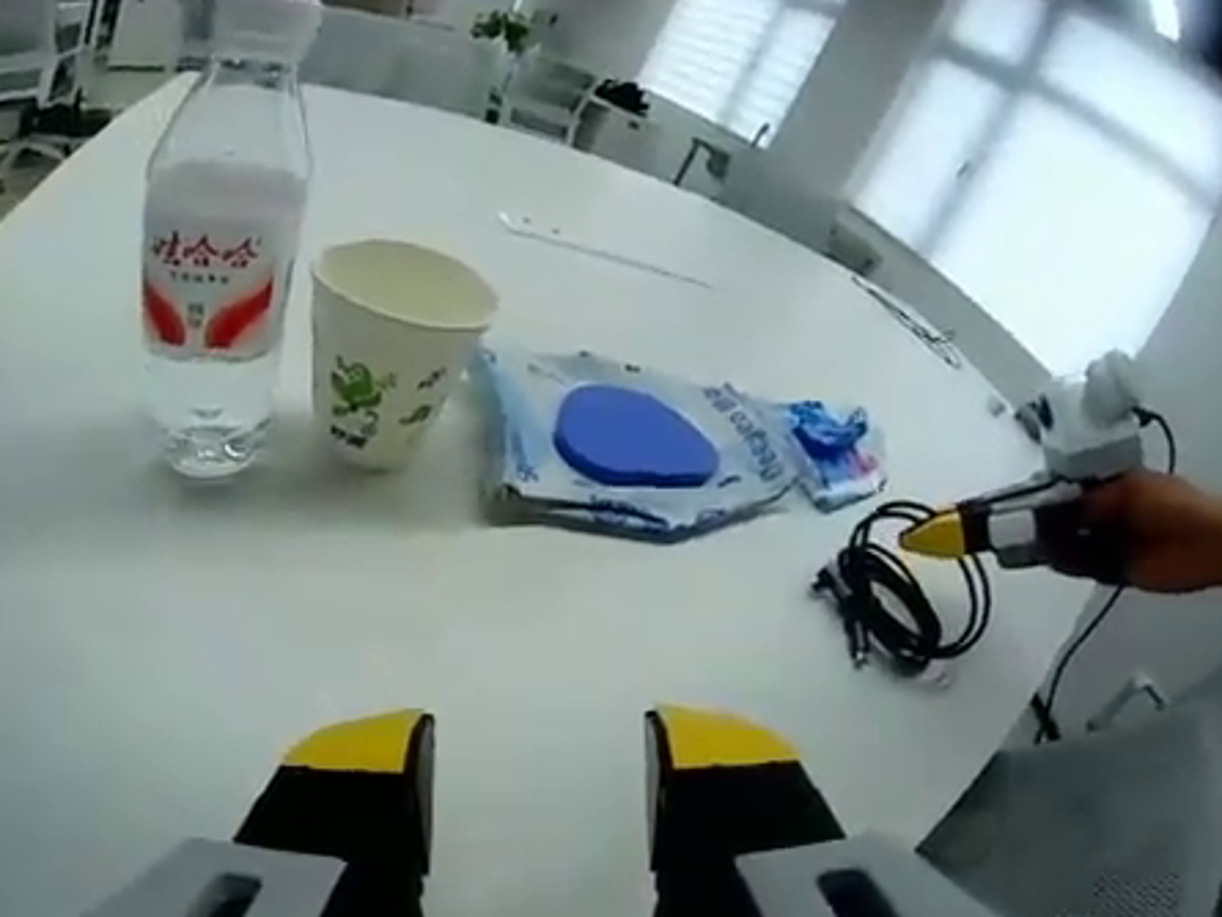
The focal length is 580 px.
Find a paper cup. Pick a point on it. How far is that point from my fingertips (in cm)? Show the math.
Where the fingertips would meet: pixel (530, 687), depth ≈ 12.4 cm
Paper cup: pixel (380, 341), depth ≈ 19.4 cm
Forward = object depth − fingertip depth = 19.4 − 12.4 = 7.0 cm
Right of the fingertips ≈ -5.4 cm
Down from the fingertips ≈ -9.3 cm
Distance = √(forward² + right² + down²) = √(7.0² + (-5.4)² + (-9.3)²) = 12.8 cm
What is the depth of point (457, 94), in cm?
103.1
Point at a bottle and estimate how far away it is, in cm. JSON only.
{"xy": [229, 177], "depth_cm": 13.0}
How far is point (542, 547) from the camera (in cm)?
25.1
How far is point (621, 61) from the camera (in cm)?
406.7
